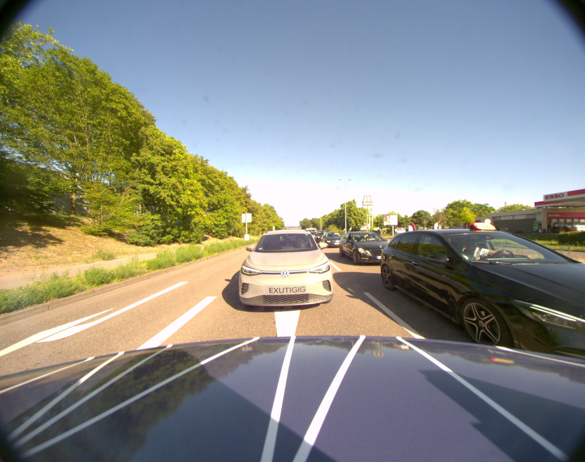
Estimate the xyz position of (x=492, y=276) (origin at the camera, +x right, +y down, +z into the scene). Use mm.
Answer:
(2674, 572, 2761)

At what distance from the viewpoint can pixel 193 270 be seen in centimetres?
989

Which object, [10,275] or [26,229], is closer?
[10,275]

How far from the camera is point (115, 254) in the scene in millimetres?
11799

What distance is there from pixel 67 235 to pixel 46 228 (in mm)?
990

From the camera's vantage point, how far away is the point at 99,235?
13.0 meters

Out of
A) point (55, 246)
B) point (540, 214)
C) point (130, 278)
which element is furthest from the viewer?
point (540, 214)

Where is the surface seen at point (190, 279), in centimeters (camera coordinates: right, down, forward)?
(-396, 177, 786)

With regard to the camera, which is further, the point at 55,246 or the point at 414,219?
the point at 414,219

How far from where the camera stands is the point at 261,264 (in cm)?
421

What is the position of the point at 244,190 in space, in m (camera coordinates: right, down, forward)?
(-10.72, -9.51, 45.31)

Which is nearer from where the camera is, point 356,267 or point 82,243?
point 356,267

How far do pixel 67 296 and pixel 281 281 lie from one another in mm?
5464

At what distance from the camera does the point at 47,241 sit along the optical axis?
10352 millimetres

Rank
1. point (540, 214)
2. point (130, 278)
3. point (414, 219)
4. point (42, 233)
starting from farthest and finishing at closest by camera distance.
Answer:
point (414, 219), point (540, 214), point (42, 233), point (130, 278)

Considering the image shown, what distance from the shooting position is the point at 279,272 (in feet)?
12.3

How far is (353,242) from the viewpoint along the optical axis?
32.7ft

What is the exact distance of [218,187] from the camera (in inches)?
1126

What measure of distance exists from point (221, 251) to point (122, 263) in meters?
5.82

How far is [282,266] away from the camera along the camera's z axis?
13.2 ft

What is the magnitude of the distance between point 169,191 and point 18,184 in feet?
21.3

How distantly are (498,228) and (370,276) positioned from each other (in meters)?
46.4

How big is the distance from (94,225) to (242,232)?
1051 inches
